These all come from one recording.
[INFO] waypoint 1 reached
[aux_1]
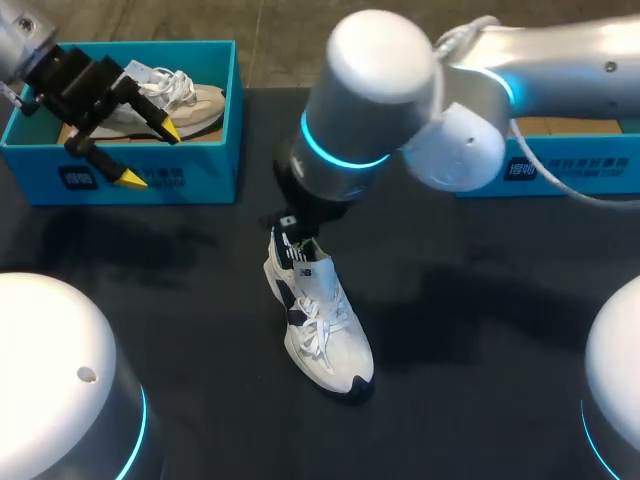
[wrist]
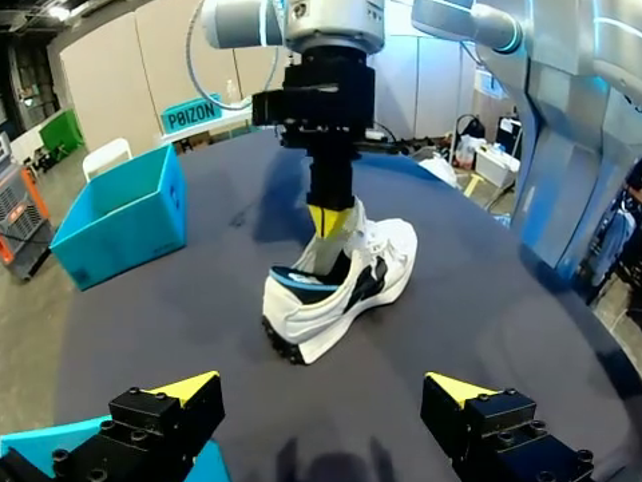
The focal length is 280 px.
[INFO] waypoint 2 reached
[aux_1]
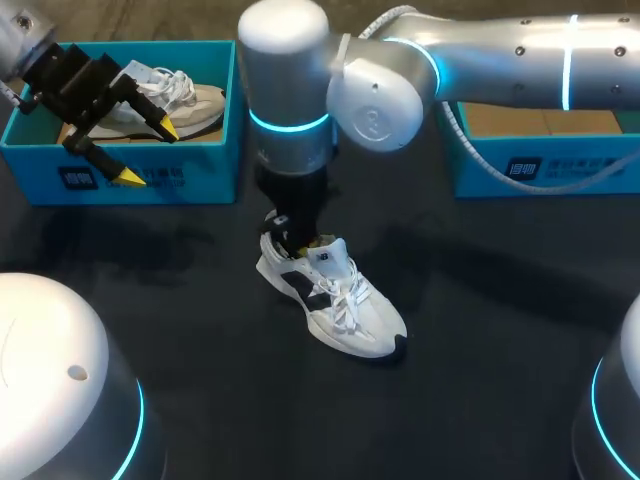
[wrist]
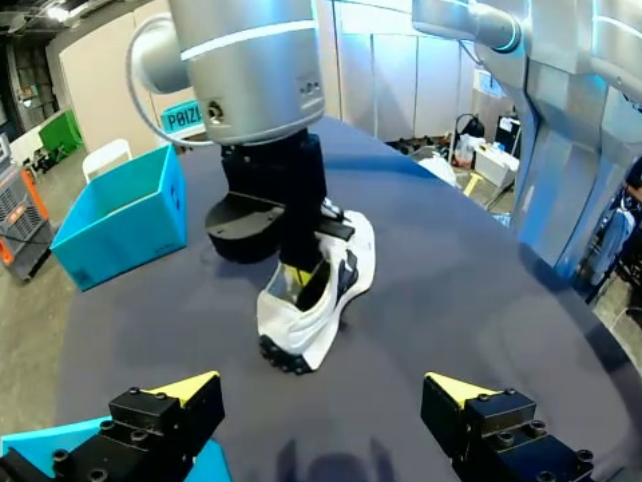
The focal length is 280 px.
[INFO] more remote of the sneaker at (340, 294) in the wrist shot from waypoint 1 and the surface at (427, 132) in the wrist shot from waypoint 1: The surface at (427, 132) in the wrist shot from waypoint 1
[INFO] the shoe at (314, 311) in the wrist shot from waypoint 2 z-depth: 32 cm
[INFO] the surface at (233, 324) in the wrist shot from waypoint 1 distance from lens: 40 cm
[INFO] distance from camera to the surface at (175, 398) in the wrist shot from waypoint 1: 6 cm
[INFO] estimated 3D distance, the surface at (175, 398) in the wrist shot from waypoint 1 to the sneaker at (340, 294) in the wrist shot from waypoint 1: 25 cm
